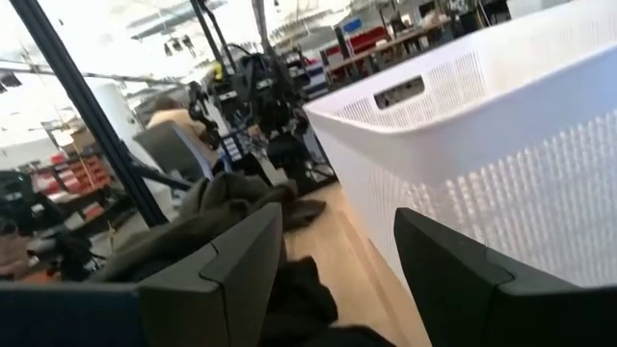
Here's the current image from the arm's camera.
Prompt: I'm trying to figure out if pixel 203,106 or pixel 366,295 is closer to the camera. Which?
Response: Pixel 366,295

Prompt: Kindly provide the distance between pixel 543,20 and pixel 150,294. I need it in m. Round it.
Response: 0.46 meters

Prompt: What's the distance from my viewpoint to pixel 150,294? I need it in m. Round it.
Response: 0.04 meters

